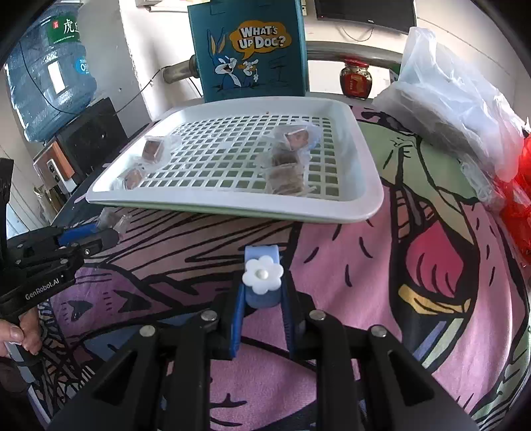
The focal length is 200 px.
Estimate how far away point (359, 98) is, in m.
0.38
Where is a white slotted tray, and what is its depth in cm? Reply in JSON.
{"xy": [212, 174], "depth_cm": 19.7}
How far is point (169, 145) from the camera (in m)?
0.23
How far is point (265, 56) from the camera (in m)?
0.34
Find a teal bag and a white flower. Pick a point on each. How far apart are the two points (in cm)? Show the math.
Teal bag: at (261, 53), depth ≈ 33.6 cm
White flower: at (262, 274), depth ≈ 10.6 cm
Difference in the image plane ≈ 40.9 cm
Depth difference = 33.6 - 10.6 = 23.0 cm
Distance = √(difference in the image plane² + depth difference²) = √(40.9² + 23.0²) = 46.9 cm
